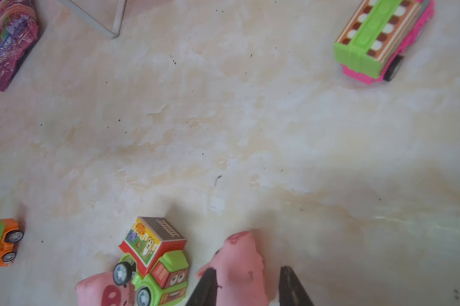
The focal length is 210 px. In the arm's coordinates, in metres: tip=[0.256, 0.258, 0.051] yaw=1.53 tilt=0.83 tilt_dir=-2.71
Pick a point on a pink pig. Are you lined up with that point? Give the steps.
Pink pig: pixel (236, 262)
Spot straight below the gripper: (273, 260)
Error right in the image ≈ -0.012 m
Error up in the image ≈ 0.003 m
Image right, in the arm's axes = (cos(yaw), sin(yaw)) = (cos(1.53), sin(1.53)) = (0.041, 0.999)
Image up, in the arm's axes = (-sin(yaw), cos(yaw)) = (-0.999, 0.041)
Move = error right · image right + error up · image up = -0.012 · (0.041, 0.999) + 0.003 · (-0.999, 0.041) = (-0.003, -0.012) m
New position = tip + move = (0.256, 0.258) + (-0.003, -0.012) = (0.253, 0.246) m
Distance to move = √((-0.003)² + (-0.012)²) = 0.012 m
Lined up (within 0.02 m)? 0.012 < 0.02, so yes
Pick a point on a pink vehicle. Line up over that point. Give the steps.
Pink vehicle: pixel (383, 28)
Spot straight below the gripper: (273, 260)
Error right in the image ≈ 0.067 m
Error up in the image ≈ 0.102 m
Image right, in the arm's axes = (cos(yaw), sin(yaw)) = (cos(1.53), sin(1.53)) = (0.041, 0.999)
Image up, in the arm's axes = (-sin(yaw), cos(yaw)) = (-0.999, 0.041)
Move = error right · image right + error up · image up = 0.067 · (0.041, 0.999) + 0.102 · (-0.999, 0.041) = (-0.099, 0.071) m
New position = tip + move = (0.256, 0.258) + (-0.099, 0.071) = (0.157, 0.329) m
Distance to move = √((-0.099)² + 0.071²) = 0.122 m
Lined up to begin with (within 0.02 m)? 0.122 ≥ 0.02, so no
